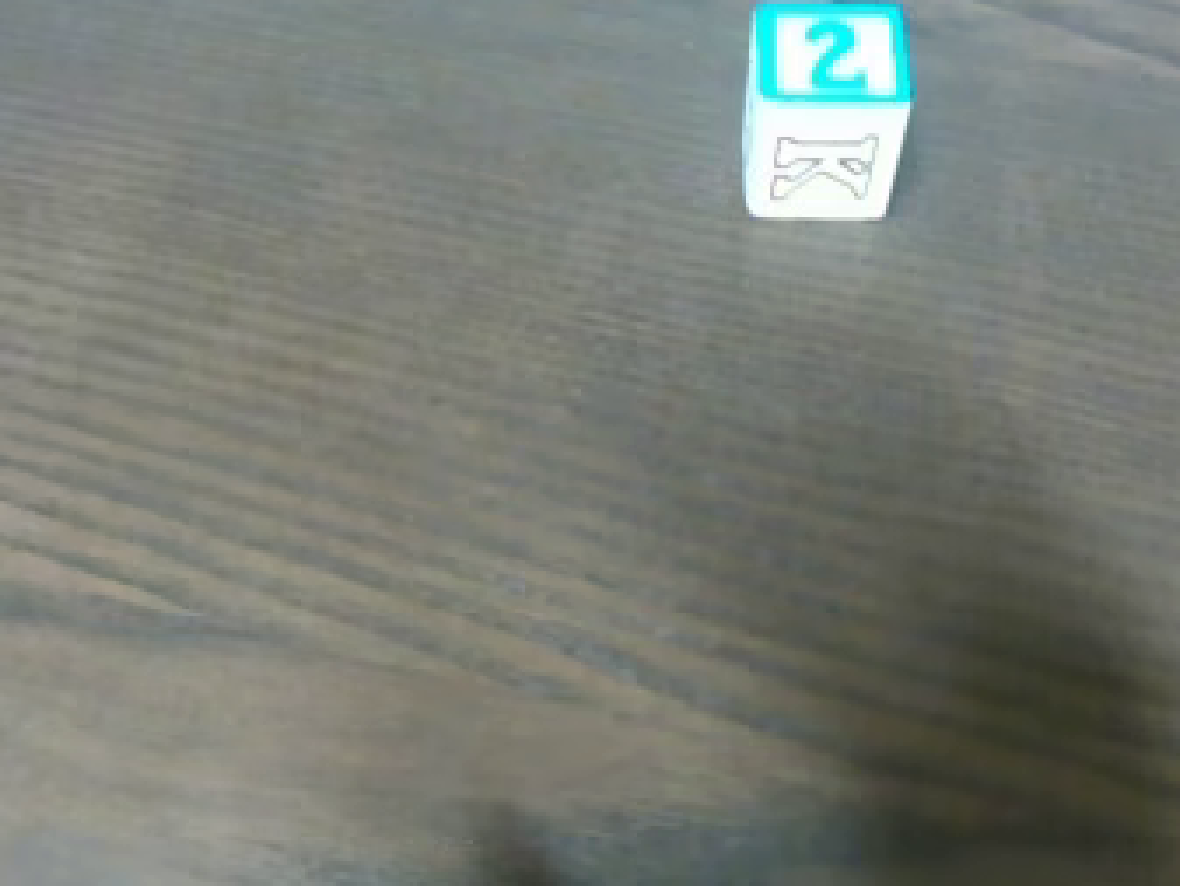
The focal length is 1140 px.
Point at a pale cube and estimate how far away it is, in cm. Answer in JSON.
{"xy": [828, 50], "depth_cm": 21.8}
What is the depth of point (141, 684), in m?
0.190
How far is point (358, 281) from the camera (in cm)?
23.0
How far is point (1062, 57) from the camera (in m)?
0.261
